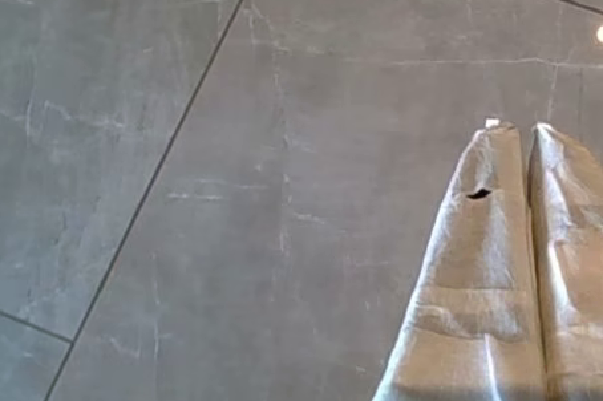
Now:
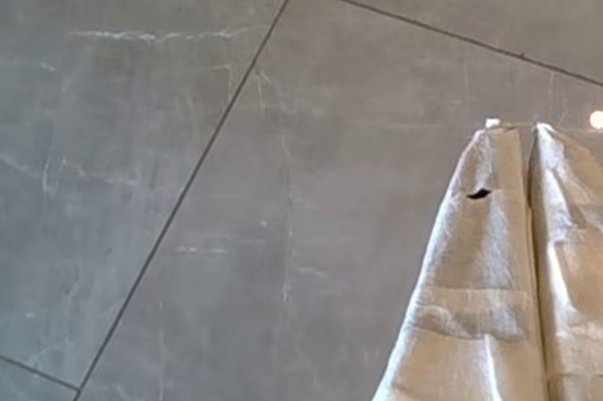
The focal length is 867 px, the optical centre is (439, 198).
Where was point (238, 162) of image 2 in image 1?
[230, 103]
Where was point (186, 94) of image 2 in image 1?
[173, 30]
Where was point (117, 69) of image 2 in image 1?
[99, 3]
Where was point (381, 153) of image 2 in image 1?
[380, 92]
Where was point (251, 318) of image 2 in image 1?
[247, 267]
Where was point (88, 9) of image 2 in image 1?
out of view
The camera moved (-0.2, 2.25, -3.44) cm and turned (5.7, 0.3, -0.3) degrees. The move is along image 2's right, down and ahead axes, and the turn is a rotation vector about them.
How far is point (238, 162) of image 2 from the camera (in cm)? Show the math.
Same point in image 1: (230, 103)
Lens distortion: small
Corrected for the turn = (230, 103) rotated by (-5.7, -0.3, 0.3) degrees = (227, 188)
Disparity in y = 188 - 162 = 26 px
Pixels from centre = 188 - 198 = -10 px
Depth = (focal length * move down - pixels from centre * move ahead) / disparity = (867 * 2.25 - (-10) * (-3.44)) / 26 = (1950.75 - 34.4) / 26 = 1916.35 / 26 = 73.7 cm
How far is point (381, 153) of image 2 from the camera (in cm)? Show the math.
Same point in image 1: (380, 92)
Lens distortion: small
Corrected for the turn = (380, 92) rotated by (-5.7, -0.3, 0.3) degrees = (376, 178)
Disparity in y = 178 - 153 = 25 px
Pixels from centre = 178 - 198 = -20 px
Depth = (focal length * move down - pixels from centre * move ahead) / disparity = (867 * 2.25 - (-20) * (-3.44)) / 25 = (1950.75 - 68.8) / 25 = 1881.95 / 25 = 75.3 cm
